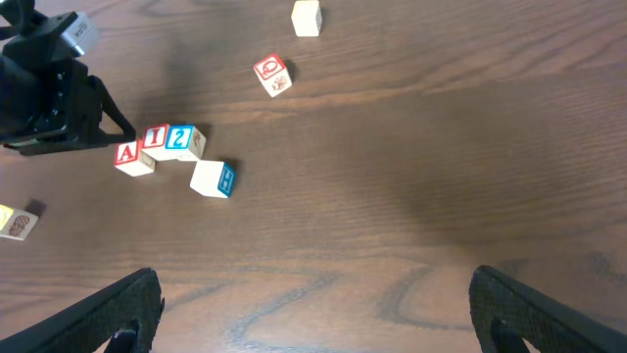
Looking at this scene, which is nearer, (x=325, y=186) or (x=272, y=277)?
(x=272, y=277)

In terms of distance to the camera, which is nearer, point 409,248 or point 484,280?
point 484,280

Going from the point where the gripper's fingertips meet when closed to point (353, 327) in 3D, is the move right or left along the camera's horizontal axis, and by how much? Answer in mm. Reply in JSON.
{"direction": "right", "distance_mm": 37}

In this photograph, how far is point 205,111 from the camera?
1.291 feet

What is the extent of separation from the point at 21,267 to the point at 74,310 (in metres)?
0.408

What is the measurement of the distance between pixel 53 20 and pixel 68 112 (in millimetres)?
104

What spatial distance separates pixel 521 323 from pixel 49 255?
0.451 metres

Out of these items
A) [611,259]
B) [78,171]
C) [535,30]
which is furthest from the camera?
[78,171]

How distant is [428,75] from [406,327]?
0.848ft

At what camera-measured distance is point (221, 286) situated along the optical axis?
30.6 centimetres

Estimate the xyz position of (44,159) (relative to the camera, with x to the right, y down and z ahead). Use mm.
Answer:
(-351, -21, 415)

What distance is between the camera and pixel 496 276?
84 millimetres

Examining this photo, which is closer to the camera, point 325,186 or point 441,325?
point 441,325

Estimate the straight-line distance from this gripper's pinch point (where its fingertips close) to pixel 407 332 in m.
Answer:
0.208

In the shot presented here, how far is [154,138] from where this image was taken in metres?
0.353

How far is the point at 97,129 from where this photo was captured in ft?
0.930

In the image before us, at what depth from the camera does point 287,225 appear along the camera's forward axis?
0.317m

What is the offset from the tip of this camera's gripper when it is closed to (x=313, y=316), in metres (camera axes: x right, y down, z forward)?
(0.002, 0.090, 0.185)

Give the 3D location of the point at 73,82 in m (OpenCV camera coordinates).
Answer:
(-0.191, -0.075, 0.254)

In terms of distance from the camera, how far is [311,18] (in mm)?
383

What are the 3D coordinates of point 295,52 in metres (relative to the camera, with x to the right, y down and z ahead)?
(-0.019, -0.155, 0.402)

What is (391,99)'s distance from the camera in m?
0.348

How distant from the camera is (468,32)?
0.363 m

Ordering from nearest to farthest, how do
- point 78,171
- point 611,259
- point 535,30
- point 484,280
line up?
point 484,280 < point 611,259 < point 535,30 < point 78,171

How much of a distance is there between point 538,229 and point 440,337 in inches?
4.92

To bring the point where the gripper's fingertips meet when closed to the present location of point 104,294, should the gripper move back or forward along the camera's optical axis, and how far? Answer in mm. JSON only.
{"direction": "back", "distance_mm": 20}

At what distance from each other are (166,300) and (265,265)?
0.106 m
